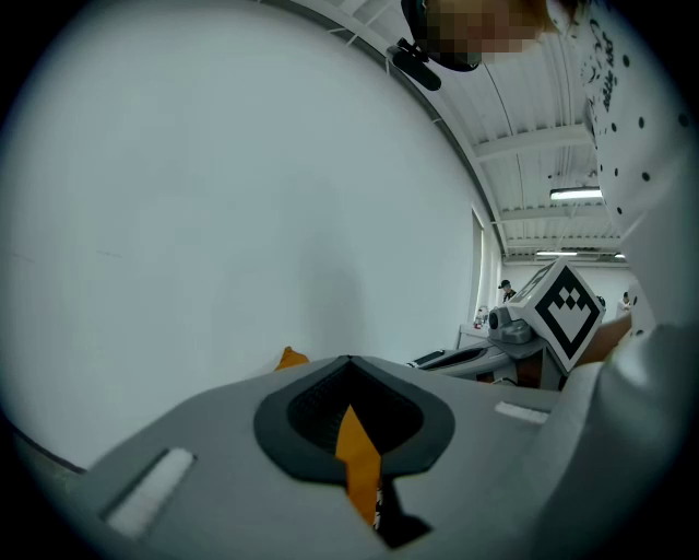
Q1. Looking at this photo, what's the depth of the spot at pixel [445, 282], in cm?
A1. about 112.7 centimetres

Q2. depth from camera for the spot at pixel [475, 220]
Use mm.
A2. about 2385 millimetres

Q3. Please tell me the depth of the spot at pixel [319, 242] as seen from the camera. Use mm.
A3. about 528 millimetres

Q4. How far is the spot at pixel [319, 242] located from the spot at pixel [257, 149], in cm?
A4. about 35.6 centimetres

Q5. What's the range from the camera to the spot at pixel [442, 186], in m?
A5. about 1.127 metres

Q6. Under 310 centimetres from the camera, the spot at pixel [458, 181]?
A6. yes

